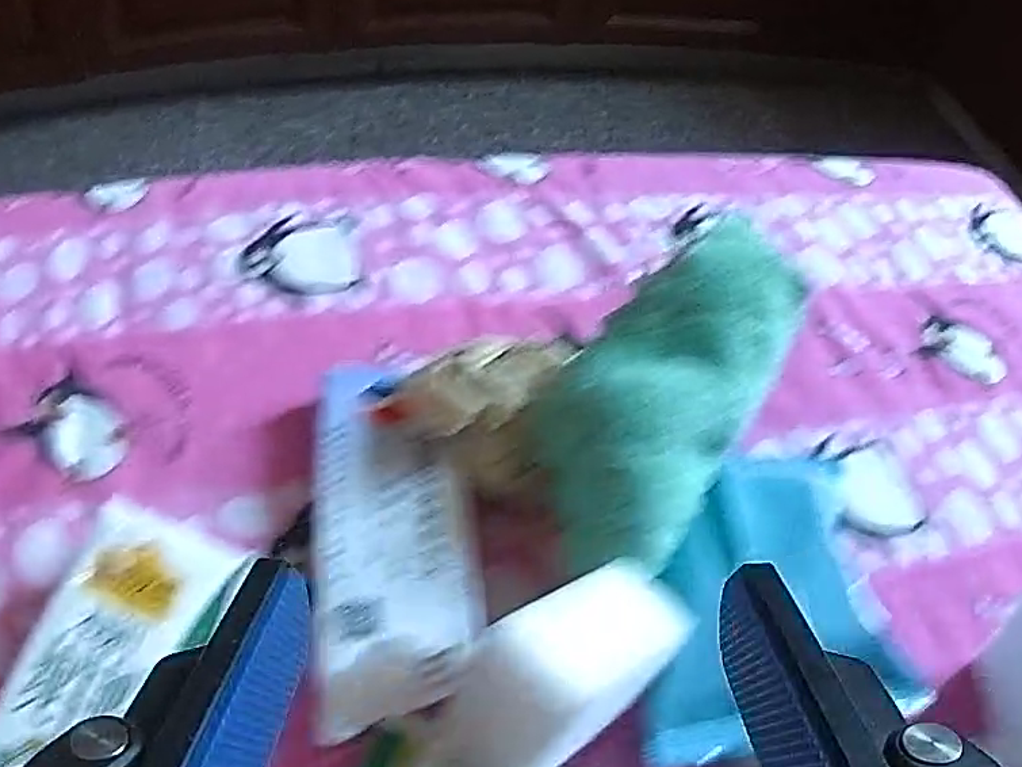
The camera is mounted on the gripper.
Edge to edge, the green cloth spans 5.5 centimeters.
